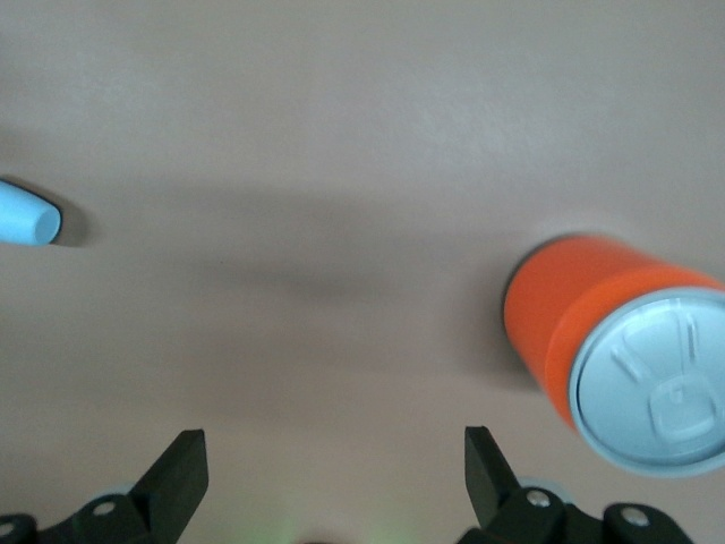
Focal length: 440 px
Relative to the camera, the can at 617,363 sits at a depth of 35 cm.
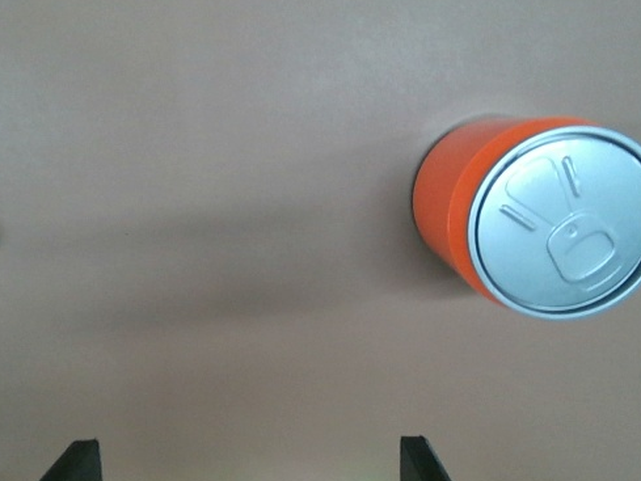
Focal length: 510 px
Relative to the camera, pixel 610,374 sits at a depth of 68 cm.
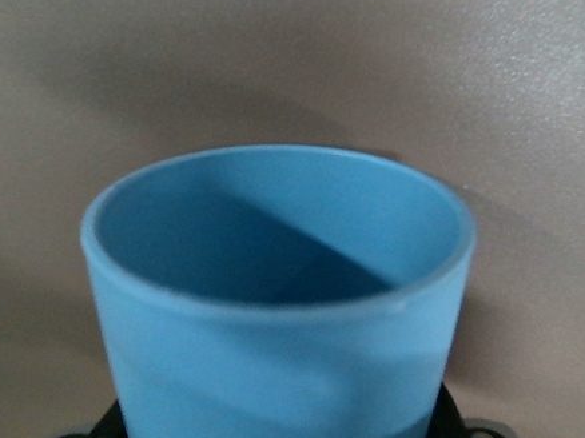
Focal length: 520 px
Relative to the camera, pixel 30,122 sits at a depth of 14 cm.
